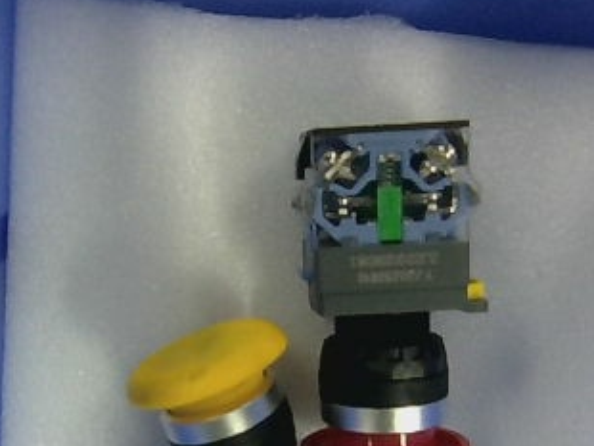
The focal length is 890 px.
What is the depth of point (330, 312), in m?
0.19
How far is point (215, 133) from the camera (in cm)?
21.1
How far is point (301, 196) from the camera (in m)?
0.20
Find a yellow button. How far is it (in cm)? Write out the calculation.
Position in the image: (207, 374)
Edge pixels: (140, 407), (283, 335)
Size in pixels = √((283 − 140)² + (407 − 335)²) = 160 px
True size ≈ 3.7 cm
Distance from the camera = focal length × true size ÷ size in pixels = 890 × 3.7 ÷ 160 = 20.6 cm
